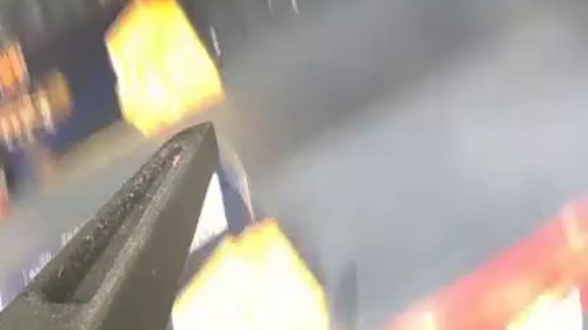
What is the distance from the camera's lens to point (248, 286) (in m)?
0.25

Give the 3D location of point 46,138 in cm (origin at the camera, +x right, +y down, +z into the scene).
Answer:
(-17.2, -1.8, 41.4)

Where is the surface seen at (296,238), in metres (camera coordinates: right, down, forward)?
(0.003, 0.043, 0.313)

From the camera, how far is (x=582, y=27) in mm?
347

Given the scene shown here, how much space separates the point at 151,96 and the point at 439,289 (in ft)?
0.83

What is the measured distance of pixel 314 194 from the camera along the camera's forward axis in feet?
1.08

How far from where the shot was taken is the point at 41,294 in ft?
0.27

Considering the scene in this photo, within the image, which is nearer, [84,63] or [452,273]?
[452,273]

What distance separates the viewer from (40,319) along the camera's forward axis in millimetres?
77

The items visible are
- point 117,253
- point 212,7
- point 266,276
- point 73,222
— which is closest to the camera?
point 117,253

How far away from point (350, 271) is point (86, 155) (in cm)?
21.5

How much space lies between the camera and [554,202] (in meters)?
0.27

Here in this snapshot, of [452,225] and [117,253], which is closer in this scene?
[117,253]

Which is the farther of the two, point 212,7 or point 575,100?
point 212,7

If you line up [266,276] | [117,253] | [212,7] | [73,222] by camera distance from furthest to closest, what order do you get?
[212,7]
[73,222]
[266,276]
[117,253]

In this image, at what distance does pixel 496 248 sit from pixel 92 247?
0.23 m

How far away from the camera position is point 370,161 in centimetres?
33.1

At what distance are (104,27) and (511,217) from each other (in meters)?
0.29

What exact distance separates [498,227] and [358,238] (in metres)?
0.08

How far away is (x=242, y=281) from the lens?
249mm

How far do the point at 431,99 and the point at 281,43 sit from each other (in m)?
0.15

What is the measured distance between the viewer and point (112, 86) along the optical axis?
0.41 meters

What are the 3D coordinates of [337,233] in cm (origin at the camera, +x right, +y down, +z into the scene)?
(2.6, 3.9, 30.4)
